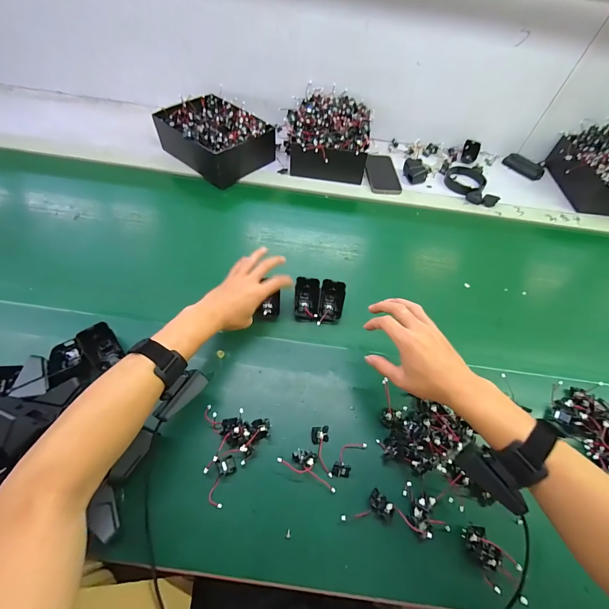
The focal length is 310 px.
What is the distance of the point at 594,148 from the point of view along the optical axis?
726mm

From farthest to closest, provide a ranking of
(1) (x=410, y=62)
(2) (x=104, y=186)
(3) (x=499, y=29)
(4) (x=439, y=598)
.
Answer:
(2) (x=104, y=186), (1) (x=410, y=62), (3) (x=499, y=29), (4) (x=439, y=598)

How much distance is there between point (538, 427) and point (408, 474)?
0.592ft

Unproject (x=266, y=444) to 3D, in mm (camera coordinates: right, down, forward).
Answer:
(-52, 195, 438)

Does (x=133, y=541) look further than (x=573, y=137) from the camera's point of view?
No

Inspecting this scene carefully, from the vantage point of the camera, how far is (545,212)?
739 millimetres

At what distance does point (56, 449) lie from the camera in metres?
0.28

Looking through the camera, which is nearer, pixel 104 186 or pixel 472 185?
pixel 472 185

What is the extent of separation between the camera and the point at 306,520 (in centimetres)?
38.9

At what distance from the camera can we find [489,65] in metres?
0.73

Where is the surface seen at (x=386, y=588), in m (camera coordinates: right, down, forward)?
(0.096, 0.330, 0.364)

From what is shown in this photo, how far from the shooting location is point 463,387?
12.79 inches

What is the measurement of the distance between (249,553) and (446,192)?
819 mm

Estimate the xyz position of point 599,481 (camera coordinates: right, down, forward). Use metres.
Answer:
(0.264, 0.158, 0.271)

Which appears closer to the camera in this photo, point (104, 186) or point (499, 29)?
point (499, 29)

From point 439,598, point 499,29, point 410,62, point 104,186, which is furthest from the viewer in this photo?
point 104,186

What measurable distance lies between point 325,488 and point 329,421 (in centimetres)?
8.2

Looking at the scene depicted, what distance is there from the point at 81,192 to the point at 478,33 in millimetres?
1182

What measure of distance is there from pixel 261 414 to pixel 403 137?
871mm

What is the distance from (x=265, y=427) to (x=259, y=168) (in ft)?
1.99

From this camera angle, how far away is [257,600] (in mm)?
435

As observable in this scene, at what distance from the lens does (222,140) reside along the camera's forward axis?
685 millimetres

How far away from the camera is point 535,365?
1153mm
